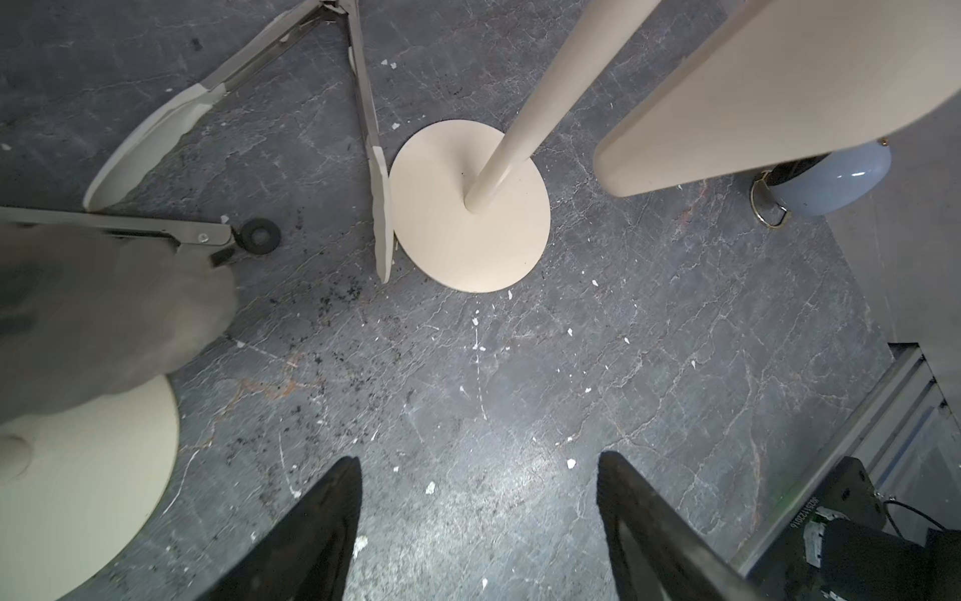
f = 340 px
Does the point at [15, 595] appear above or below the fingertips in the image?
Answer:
Below.
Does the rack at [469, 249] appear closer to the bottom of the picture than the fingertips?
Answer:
No.
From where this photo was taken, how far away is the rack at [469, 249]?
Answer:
Approximately 27 cm.
